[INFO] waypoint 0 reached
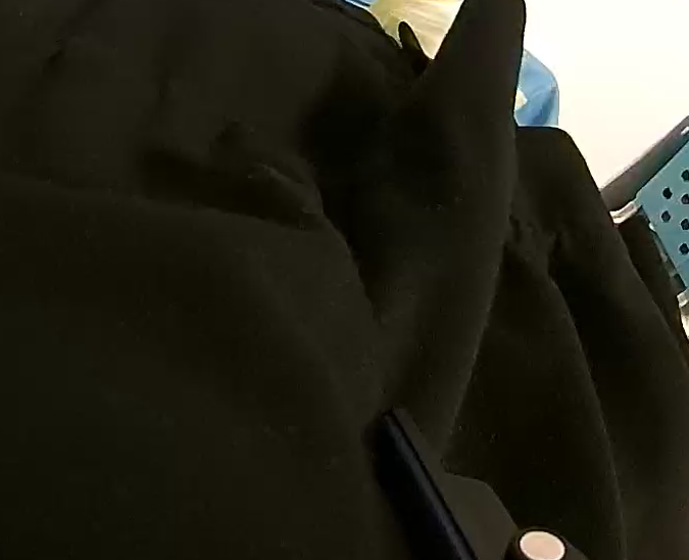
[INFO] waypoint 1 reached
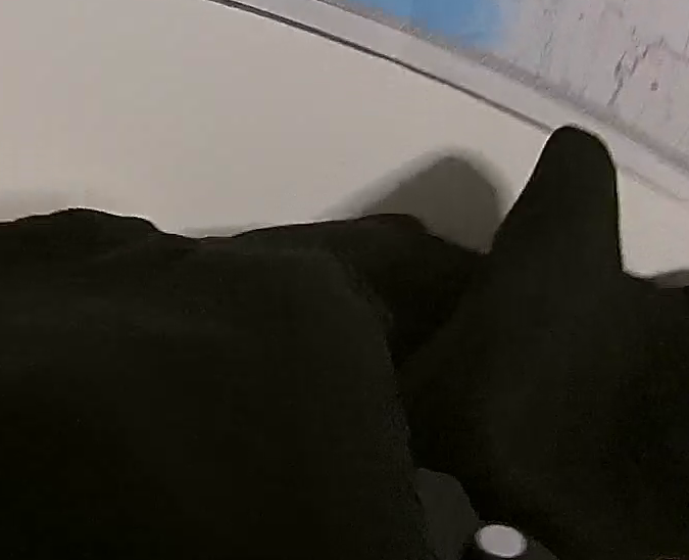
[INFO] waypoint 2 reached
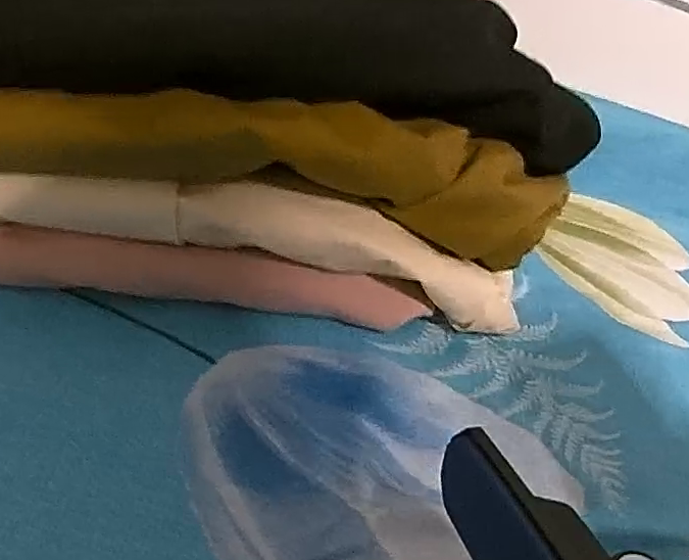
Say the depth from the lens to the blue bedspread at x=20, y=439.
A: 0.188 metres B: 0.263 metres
A
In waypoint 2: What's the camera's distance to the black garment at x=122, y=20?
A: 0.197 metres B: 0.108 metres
A
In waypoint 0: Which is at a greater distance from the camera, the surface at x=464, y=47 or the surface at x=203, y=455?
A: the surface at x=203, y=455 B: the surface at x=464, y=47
B
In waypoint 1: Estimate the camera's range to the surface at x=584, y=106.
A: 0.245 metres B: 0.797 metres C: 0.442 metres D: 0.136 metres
A
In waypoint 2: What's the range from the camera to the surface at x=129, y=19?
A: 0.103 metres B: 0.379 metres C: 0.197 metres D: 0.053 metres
C
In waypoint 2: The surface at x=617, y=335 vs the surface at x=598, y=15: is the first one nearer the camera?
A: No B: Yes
B
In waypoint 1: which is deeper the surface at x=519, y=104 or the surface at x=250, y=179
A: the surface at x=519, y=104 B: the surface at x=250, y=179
B
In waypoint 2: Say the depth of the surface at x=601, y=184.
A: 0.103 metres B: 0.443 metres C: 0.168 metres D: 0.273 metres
B
